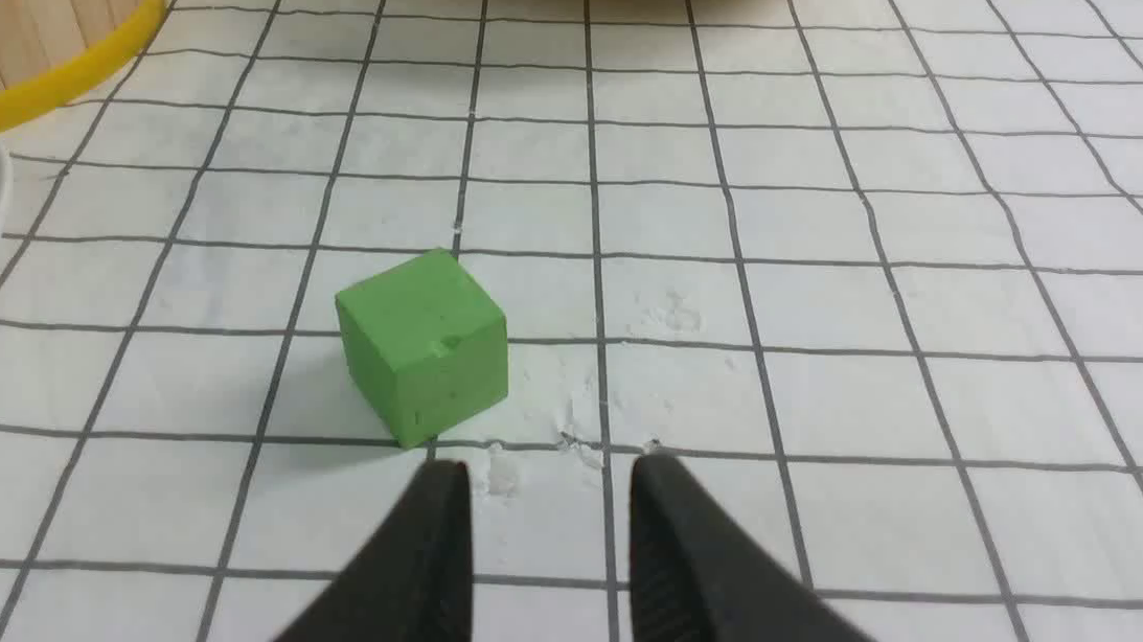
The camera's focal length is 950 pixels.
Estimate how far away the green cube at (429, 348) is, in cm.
27.0
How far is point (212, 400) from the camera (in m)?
0.28
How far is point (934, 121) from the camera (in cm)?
38.9
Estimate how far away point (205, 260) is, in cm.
32.5
